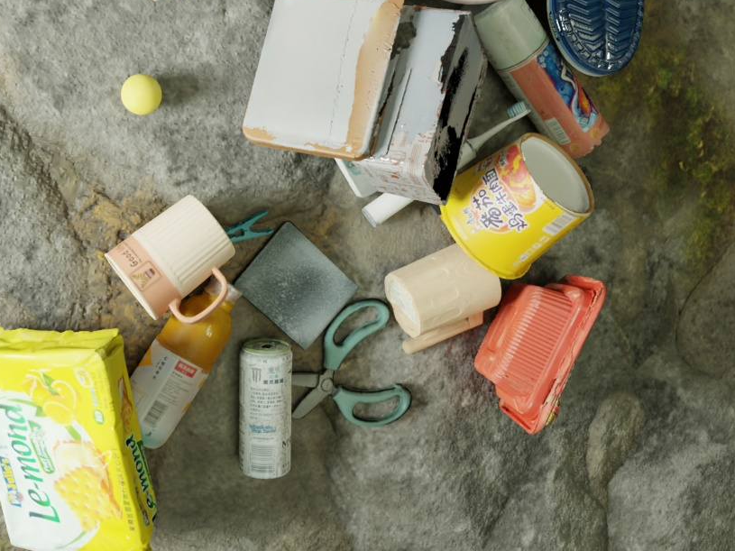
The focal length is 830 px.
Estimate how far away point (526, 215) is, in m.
0.846
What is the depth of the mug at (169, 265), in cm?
83.2
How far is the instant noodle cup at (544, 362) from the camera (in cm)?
95.7
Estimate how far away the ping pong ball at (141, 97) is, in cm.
82.4
